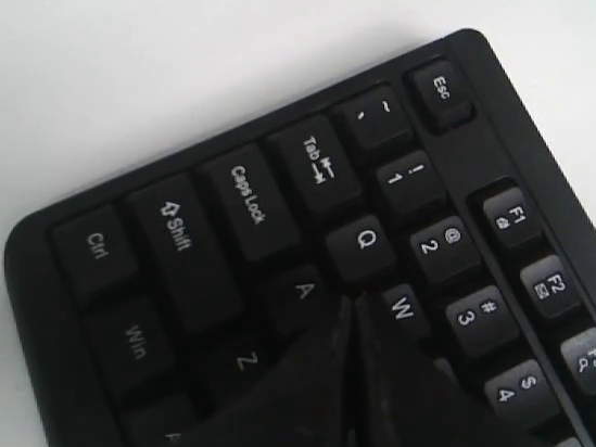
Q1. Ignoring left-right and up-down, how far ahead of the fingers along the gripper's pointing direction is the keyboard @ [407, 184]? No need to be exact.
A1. 3 centimetres

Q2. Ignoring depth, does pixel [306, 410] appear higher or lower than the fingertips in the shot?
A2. Lower

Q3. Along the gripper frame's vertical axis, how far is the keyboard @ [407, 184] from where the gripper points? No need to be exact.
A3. Up by 3 centimetres

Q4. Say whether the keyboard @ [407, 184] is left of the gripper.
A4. No

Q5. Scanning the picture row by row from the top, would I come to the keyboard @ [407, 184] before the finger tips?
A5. Yes

